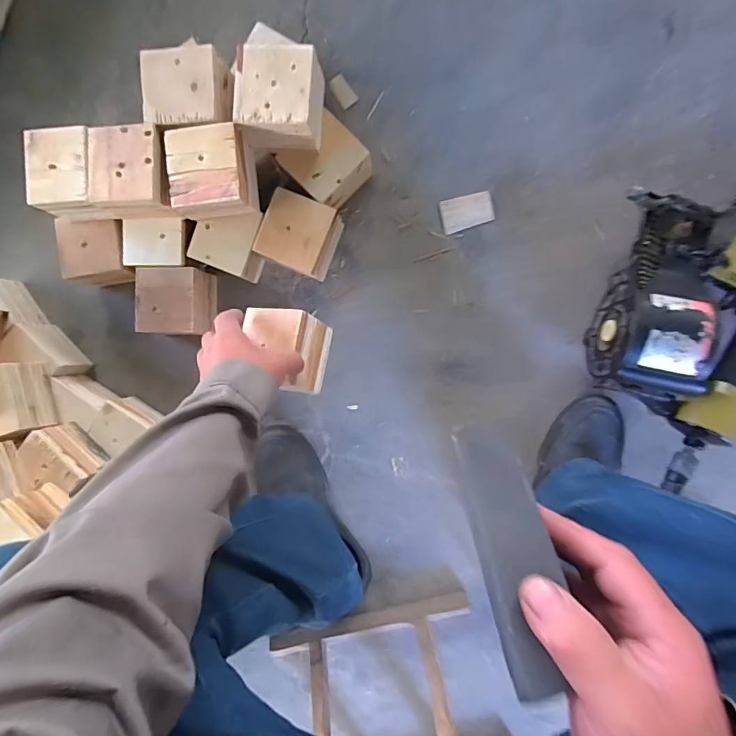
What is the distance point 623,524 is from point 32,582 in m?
0.51

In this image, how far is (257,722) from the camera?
346mm

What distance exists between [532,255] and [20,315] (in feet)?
2.57

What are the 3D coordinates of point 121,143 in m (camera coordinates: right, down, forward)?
(-0.309, -0.280, 0.566)

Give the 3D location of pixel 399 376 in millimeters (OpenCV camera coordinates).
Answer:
(45, 13, 682)

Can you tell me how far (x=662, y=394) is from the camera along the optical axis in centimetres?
58.0

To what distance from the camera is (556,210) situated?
2.232ft

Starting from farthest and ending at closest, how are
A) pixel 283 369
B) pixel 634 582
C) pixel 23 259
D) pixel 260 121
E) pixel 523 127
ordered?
pixel 23 259 → pixel 523 127 → pixel 260 121 → pixel 283 369 → pixel 634 582

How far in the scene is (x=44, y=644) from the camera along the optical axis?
21.9cm

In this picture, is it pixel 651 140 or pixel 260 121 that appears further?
pixel 651 140

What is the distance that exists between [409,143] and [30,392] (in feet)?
2.13

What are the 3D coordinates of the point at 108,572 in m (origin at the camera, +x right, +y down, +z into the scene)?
(-0.151, 0.119, 0.260)

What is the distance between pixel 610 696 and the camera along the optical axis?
0.679 feet

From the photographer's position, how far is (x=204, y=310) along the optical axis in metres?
0.68

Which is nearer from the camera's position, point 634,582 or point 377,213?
point 634,582

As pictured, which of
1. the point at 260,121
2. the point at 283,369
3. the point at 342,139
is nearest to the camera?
the point at 283,369

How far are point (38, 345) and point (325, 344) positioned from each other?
17.77 inches

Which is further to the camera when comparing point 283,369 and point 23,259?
point 23,259

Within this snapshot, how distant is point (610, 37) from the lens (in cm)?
66.8

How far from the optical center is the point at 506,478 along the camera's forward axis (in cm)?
26.8

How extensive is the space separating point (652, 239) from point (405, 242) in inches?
12.65

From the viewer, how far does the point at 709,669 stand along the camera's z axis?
0.23 metres

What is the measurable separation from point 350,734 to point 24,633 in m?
0.65
